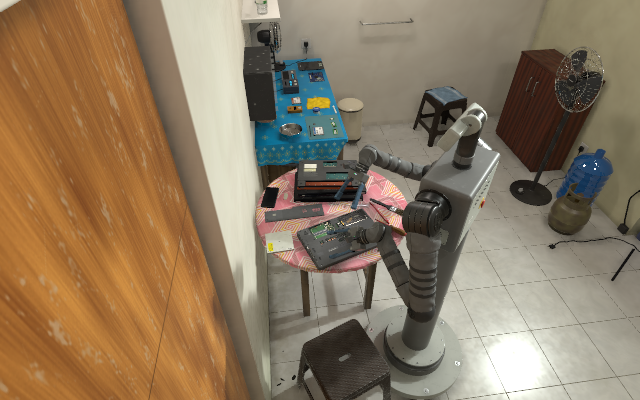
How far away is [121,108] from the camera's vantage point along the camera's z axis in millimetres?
566

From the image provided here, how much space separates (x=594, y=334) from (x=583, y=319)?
0.10 metres

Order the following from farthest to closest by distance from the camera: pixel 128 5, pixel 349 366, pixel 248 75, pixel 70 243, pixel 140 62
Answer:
pixel 248 75 → pixel 349 366 → pixel 140 62 → pixel 128 5 → pixel 70 243

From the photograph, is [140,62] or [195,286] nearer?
[140,62]

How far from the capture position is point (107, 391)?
45.0cm

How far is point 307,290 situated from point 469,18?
9.357 ft

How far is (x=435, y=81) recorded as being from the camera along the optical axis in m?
3.80

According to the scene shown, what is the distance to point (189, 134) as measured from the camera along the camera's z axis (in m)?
0.79

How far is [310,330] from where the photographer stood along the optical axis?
2.29 metres

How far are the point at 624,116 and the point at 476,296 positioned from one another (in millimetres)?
1730

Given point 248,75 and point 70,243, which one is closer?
point 70,243

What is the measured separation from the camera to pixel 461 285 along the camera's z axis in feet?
8.27

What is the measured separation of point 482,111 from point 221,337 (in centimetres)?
106.5

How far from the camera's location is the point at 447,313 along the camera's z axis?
236.7cm

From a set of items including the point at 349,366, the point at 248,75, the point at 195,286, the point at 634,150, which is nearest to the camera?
the point at 195,286

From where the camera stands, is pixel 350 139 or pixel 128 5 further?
pixel 350 139

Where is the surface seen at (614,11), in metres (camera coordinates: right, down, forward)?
(2.122, -1.358, 2.763)

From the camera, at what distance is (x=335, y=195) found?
6.158ft

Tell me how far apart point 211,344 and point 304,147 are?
1.64 metres

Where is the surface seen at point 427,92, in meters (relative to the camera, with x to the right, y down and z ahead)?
(1.021, -1.021, 3.640)

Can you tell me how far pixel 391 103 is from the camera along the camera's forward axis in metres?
3.90

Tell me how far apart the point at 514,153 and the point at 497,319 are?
6.236ft

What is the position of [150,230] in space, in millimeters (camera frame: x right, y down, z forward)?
(-282, 51, 639)
